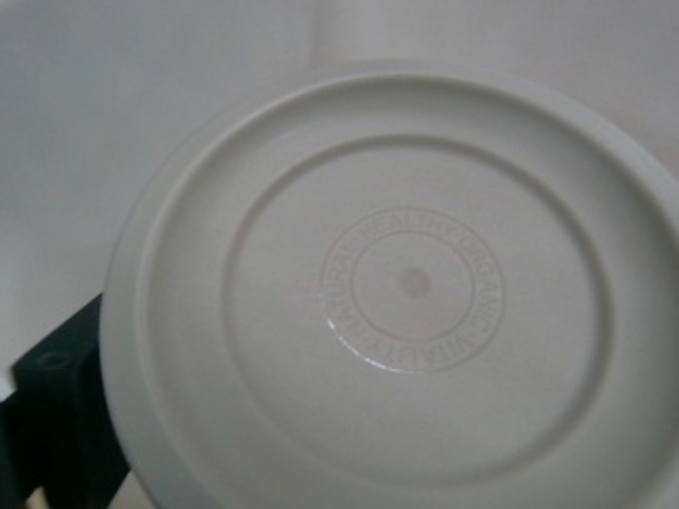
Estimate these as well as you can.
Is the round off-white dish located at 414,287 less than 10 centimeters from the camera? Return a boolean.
true

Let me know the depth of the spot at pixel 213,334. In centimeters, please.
Depth: 6.9 centimeters.

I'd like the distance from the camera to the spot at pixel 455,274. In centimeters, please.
Close to 7.5 centimeters.

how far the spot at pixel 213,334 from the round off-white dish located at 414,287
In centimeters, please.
They're about 3.2 centimeters apart.

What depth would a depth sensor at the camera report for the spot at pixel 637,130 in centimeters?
It's roughly 11.3 centimeters from the lens.

